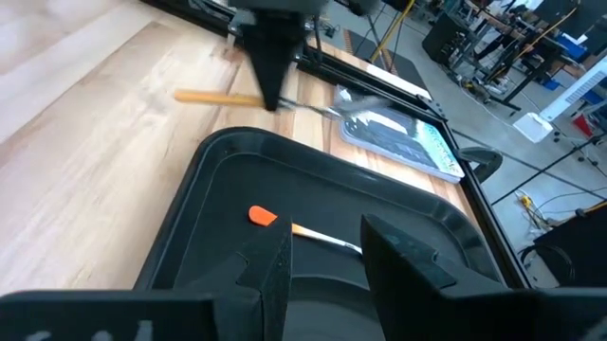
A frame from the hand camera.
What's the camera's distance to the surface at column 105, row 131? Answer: 28.1 cm
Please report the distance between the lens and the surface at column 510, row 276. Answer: 37.5 cm
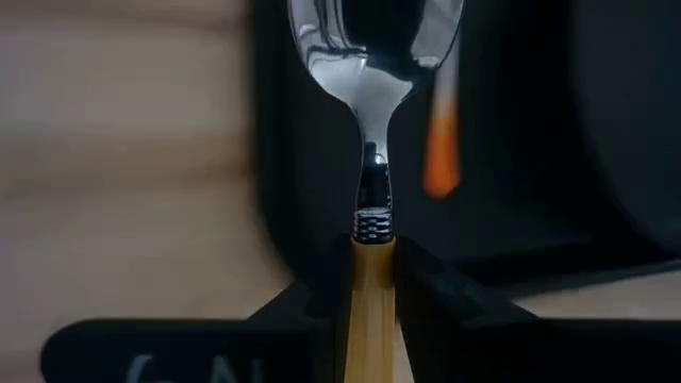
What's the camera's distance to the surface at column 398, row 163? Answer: 19.0 cm
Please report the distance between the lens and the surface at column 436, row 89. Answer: 19.3 cm
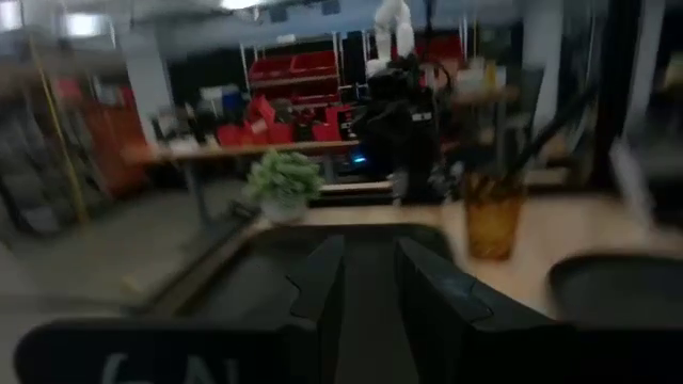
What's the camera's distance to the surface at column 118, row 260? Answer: 280.0 cm
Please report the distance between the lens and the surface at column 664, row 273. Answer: 42.1 cm
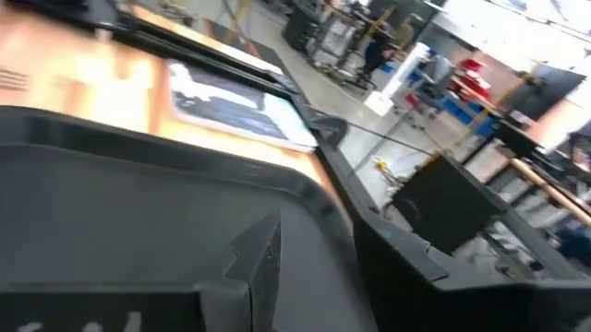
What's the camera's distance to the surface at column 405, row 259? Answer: 6.7 cm
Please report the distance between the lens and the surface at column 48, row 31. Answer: 35.5 cm
